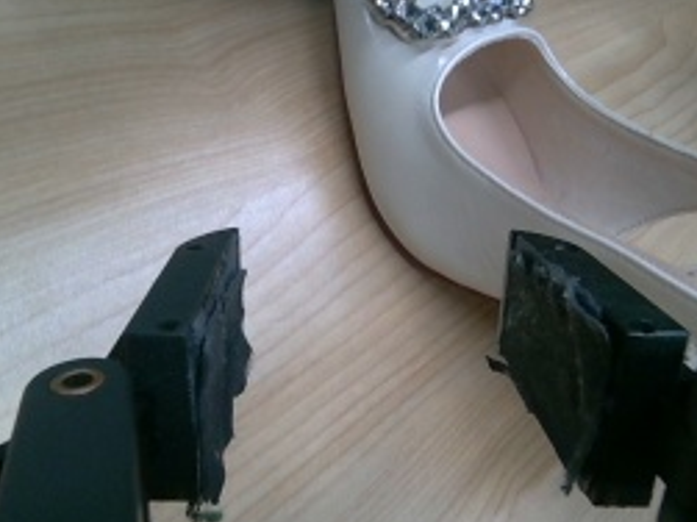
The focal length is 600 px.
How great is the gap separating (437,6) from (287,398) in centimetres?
12.7

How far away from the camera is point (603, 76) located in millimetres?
300

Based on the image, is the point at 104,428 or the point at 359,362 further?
the point at 359,362

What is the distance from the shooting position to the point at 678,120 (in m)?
0.318

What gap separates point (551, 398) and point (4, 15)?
6.87 inches

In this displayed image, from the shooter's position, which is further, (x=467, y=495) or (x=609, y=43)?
(x=609, y=43)

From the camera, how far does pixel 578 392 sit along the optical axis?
82 millimetres

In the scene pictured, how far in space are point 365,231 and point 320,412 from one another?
61mm

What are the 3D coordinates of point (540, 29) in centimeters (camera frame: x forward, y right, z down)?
(29.0, 9.0, -10.9)

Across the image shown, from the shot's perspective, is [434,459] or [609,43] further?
[609,43]

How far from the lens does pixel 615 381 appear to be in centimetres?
7.5

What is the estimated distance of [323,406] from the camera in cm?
16.9

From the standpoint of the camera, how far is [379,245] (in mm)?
199

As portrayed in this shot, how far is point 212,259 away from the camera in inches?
3.64

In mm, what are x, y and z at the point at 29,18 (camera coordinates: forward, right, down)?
(169, -93, -71)

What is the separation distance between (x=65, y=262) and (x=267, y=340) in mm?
57

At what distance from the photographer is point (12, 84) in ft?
0.524

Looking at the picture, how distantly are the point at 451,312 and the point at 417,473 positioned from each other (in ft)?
0.179

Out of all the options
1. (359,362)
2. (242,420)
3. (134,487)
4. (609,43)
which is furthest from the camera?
(609,43)

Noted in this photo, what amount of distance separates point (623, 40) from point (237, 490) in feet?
0.980

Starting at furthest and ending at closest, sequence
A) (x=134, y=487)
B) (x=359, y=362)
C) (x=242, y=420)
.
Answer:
1. (x=359, y=362)
2. (x=242, y=420)
3. (x=134, y=487)

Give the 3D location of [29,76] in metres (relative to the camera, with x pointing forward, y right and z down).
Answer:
(0.163, -0.089, -0.052)

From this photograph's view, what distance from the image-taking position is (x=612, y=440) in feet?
0.255
